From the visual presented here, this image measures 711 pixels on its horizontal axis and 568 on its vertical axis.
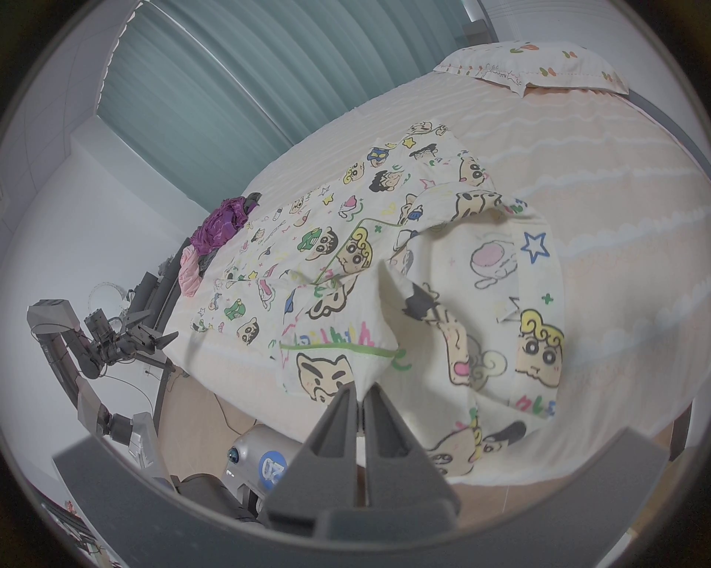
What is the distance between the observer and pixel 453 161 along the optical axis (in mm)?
186

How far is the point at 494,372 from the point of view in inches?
3.69

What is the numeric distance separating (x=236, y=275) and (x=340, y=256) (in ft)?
1.04

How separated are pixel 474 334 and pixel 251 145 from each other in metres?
2.08

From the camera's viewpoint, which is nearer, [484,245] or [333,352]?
[333,352]

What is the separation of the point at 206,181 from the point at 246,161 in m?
0.66

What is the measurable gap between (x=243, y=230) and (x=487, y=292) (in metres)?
0.69

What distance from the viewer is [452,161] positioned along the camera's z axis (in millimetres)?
187

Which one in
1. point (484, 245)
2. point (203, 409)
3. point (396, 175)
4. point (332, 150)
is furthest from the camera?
point (203, 409)

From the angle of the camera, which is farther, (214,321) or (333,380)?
(214,321)

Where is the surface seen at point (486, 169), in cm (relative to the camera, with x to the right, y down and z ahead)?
(15.3, -13.4, 17.6)

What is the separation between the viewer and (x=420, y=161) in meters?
0.21

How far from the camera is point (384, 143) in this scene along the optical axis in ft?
0.98

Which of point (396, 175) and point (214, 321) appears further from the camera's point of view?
point (214, 321)

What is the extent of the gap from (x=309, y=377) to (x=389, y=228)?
6.19 inches

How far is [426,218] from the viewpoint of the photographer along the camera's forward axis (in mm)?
161

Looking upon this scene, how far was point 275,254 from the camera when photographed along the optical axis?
1.075ft

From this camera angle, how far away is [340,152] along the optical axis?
46.0 centimetres

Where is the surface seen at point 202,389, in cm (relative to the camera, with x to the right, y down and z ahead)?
(-111.8, 77.2, 106.3)

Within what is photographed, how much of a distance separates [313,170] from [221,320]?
448mm

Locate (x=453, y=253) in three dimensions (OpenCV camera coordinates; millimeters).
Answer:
(82, -26, 147)

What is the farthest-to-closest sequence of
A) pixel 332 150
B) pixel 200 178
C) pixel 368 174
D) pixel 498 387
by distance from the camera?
pixel 200 178, pixel 332 150, pixel 368 174, pixel 498 387

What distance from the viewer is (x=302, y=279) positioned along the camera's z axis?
8.74 inches
